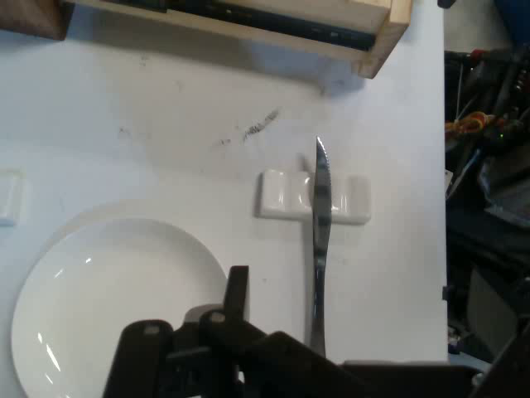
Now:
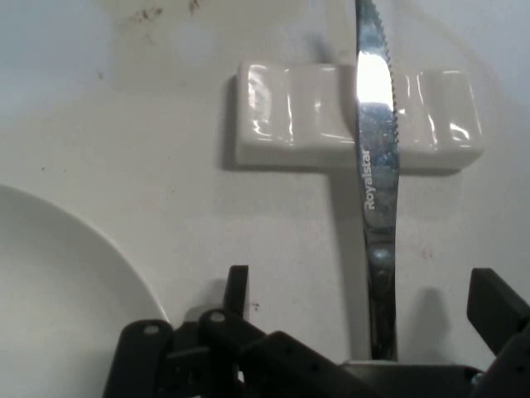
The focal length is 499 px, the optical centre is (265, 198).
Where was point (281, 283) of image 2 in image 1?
[276, 270]
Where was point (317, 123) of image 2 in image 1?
[296, 200]
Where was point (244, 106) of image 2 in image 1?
[265, 191]
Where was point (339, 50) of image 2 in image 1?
[311, 165]
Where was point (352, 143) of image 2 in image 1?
[311, 210]
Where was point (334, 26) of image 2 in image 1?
[311, 150]
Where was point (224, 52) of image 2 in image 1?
[258, 161]
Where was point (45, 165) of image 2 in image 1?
[177, 211]
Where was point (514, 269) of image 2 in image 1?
[386, 272]
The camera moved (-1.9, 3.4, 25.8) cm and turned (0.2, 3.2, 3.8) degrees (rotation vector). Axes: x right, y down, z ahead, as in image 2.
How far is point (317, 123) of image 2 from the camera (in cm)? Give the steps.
Match in image 1: (296, 200)
Lens distortion: small
Corrected for the turn = (296, 200) rotated by (-0.2, -3.2, -3.8) degrees = (268, 201)
Shift in y = 201 − 123 = 78 px
Pixels from centre = 201 − 198 = 3 px
Depth = (focal length × move down − pixels from centre × move ahead) ÷ shift = (499 × 3.4 − 3 × 25.8) ÷ 78 = (1696.6 − 77.4) ÷ 78 = 1619.2 ÷ 78 = 20.8 cm
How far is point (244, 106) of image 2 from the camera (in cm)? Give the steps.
Match in image 1: (265, 191)
Lens distortion: small
Corrected for the turn = (265, 191) rotated by (-0.2, -3.2, -3.8) degrees = (237, 194)
Shift in y = 194 − 106 = 88 px
Pixels from centre = 194 − 198 = -4 px
Depth = (focal length × move down − pixels from centre × move ahead) ÷ shift = (499 × 3.4 − (-4) × 25.8) ÷ 88 = (1696.6 − (-103.2)) ÷ 88 = 1799.8 ÷ 88 = 20.5 cm
